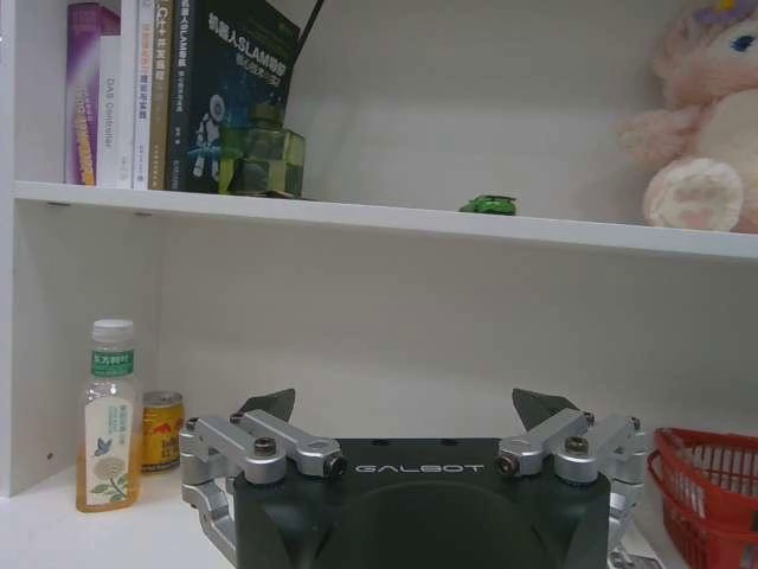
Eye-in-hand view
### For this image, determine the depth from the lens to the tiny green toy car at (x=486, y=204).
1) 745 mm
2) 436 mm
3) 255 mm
2

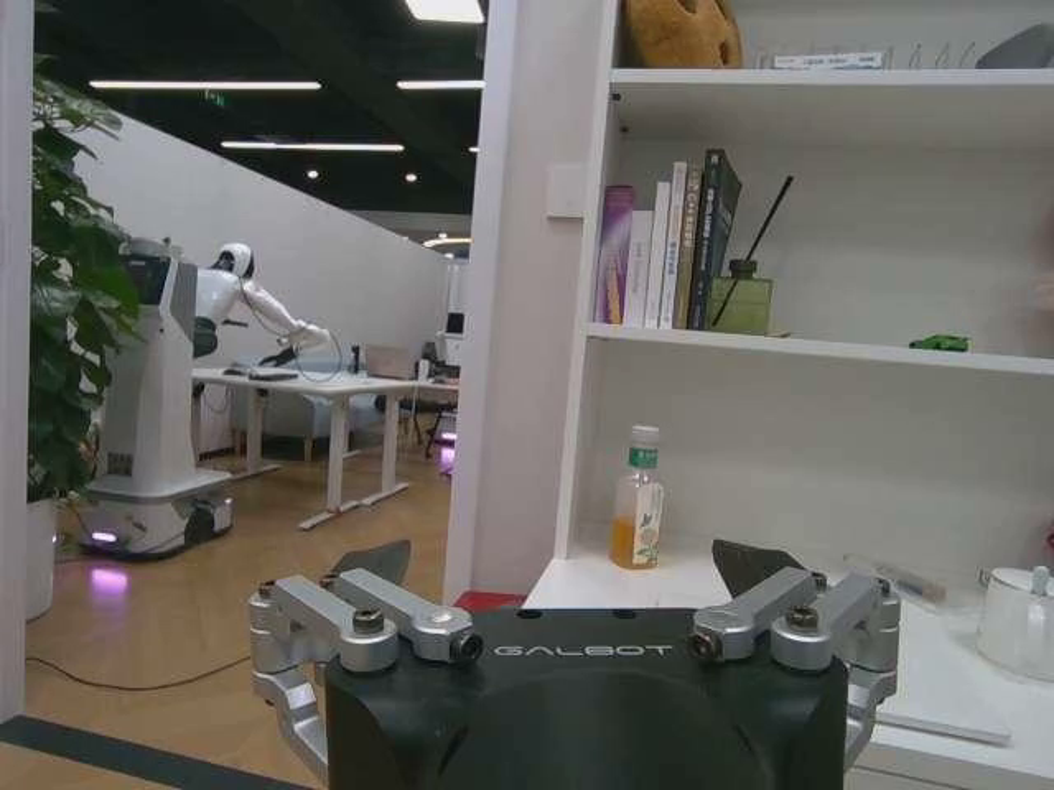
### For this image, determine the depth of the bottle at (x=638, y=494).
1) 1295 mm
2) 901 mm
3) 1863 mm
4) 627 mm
2

